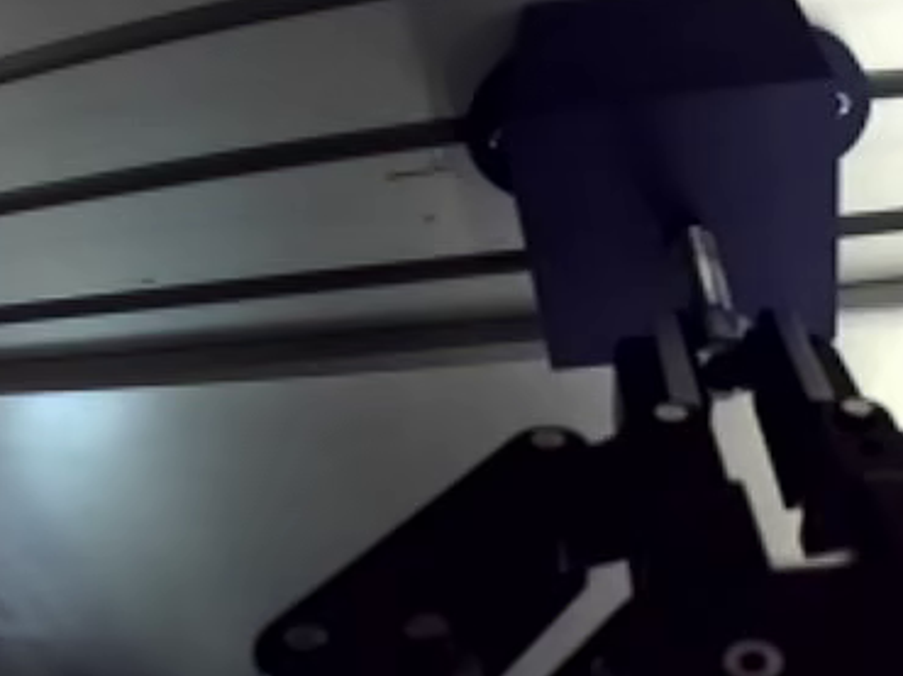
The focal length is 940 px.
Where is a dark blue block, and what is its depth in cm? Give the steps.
Pixel: (662, 130)
Edge pixels: (503, 192), (850, 147)
Size in the image = √((850 - 503)² + (192 - 147)²) = 350 px
Actual size ≈ 7.9 cm
Distance from the camera = focal length · actual size / size in the image = 940 · 7.9 / 350 = 21.2 cm
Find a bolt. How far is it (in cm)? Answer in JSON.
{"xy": [706, 272], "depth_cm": 19.5}
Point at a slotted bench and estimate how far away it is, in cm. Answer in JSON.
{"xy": [89, 462], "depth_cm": 36.8}
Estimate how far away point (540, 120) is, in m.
0.202
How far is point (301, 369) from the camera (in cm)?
32.9
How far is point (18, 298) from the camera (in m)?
0.330
